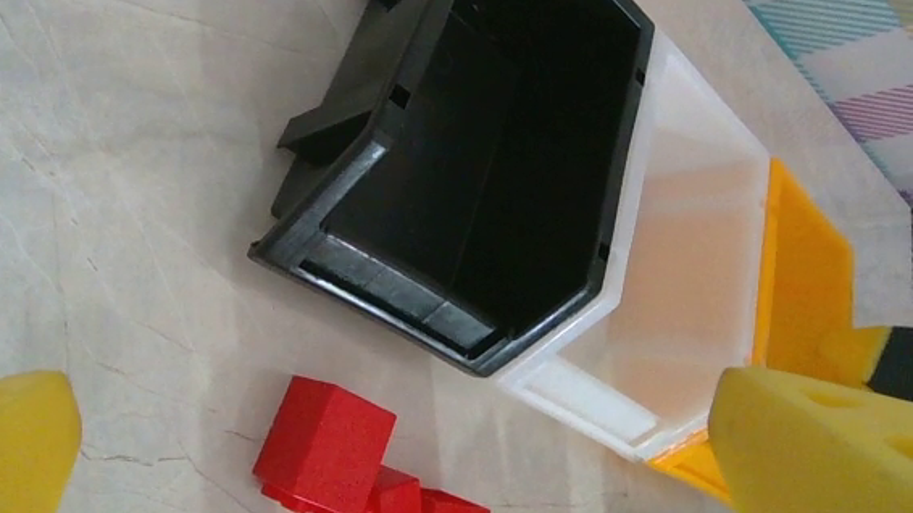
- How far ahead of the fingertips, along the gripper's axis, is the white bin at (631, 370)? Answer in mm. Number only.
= 195
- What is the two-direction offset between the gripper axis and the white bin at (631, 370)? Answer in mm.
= right 135 and down 184
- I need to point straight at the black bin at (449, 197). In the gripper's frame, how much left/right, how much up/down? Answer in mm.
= right 30 and down 80
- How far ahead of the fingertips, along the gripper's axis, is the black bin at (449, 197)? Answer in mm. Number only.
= 205
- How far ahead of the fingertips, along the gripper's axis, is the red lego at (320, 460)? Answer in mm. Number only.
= 83
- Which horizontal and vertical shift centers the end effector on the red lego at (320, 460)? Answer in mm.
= left 24 and down 116
